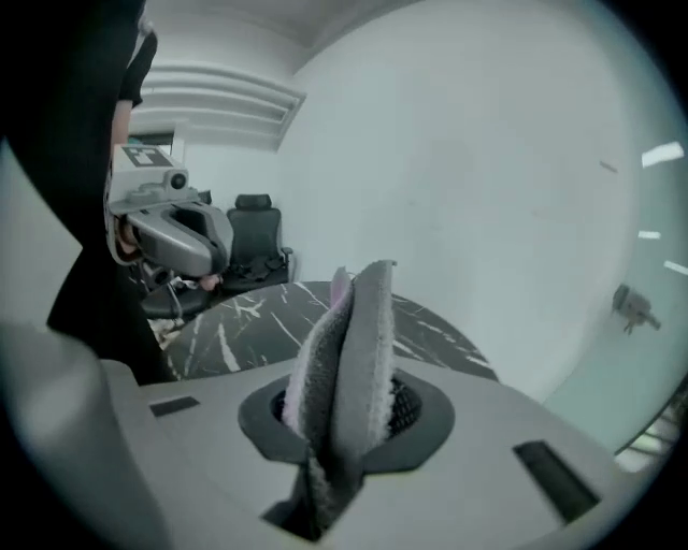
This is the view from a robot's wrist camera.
> Please tell me the depth of the spot at pixel (483, 228) as seen from the camera. Measure in inches.
19.6
> the depth at the spot at pixel (388, 208)? Measure in inches.
30.1
> Is the spot at pixel (467, 169) further back in the scene than the spot at pixel (375, 178)? Answer yes or no.
No.
